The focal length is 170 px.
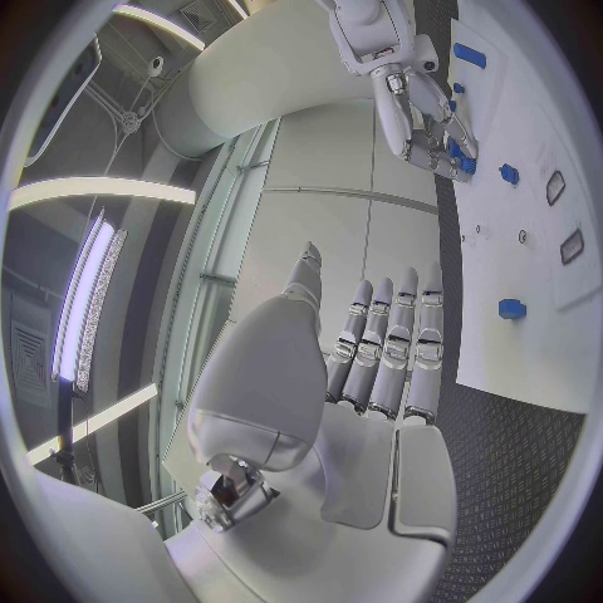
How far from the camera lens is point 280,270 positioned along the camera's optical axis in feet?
3.952

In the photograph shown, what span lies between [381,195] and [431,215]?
1.197ft

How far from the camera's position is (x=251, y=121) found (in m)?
1.402

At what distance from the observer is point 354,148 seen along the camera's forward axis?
115.6cm

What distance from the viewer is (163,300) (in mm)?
1403

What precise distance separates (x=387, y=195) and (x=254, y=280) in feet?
3.597

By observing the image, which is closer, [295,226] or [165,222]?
[295,226]

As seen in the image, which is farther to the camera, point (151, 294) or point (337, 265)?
point (151, 294)

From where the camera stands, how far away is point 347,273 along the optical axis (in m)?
1.038

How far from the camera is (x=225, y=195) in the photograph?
72.46 inches

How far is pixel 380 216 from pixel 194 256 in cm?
181.9

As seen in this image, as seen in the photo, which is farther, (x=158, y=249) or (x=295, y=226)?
(x=158, y=249)

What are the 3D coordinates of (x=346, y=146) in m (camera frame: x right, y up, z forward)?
(0.346, 1.051, 1.186)

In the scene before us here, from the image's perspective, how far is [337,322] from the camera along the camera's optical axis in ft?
3.300

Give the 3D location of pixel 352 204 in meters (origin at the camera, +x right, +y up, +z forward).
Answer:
(0.333, 0.553, 1.097)

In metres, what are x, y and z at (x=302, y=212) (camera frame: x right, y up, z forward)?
(-0.020, 0.543, 1.224)

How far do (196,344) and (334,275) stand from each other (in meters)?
1.578

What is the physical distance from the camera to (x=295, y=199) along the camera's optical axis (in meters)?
1.267

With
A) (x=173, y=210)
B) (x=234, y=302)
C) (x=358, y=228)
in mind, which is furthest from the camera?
(x=173, y=210)

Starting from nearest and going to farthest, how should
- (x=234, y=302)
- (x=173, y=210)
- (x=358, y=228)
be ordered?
(x=358, y=228) < (x=234, y=302) < (x=173, y=210)

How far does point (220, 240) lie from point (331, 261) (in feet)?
4.489

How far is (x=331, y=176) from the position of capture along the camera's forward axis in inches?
46.81

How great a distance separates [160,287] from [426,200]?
2.513 metres
